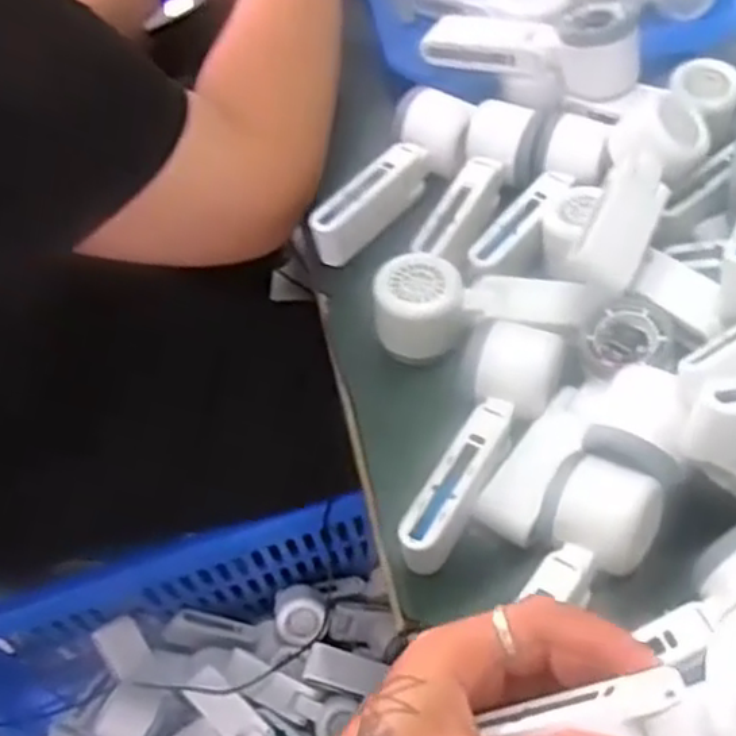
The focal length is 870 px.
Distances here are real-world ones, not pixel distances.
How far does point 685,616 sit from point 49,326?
715 millimetres

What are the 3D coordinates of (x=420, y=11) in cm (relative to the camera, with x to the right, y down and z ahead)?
(5.1, -31.8, 81.6)

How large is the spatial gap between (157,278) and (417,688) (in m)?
0.736

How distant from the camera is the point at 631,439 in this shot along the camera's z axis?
0.470 m

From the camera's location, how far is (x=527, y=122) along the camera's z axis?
641mm

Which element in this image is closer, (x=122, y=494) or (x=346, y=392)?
(x=346, y=392)

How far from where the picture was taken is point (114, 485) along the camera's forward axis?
103.9cm

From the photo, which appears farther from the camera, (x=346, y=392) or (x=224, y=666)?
(x=224, y=666)

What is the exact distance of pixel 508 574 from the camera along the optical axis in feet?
1.584

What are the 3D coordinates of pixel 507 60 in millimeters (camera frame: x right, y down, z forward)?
(107, -230, 671)

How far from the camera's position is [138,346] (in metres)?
0.997

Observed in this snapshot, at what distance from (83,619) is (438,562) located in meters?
0.532

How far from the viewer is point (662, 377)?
1.527ft

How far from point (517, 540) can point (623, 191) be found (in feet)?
0.771

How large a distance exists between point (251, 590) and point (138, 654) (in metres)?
0.129

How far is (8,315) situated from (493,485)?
581 mm

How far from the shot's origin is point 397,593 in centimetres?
49.0

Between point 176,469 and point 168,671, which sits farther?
point 176,469

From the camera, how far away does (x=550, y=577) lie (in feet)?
1.418

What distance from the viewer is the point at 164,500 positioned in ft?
3.521

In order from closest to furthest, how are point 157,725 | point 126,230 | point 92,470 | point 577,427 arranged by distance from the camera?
point 577,427 < point 126,230 < point 157,725 < point 92,470

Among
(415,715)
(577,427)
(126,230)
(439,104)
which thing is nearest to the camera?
(415,715)

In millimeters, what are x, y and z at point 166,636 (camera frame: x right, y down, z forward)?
(-208, 285, 933)
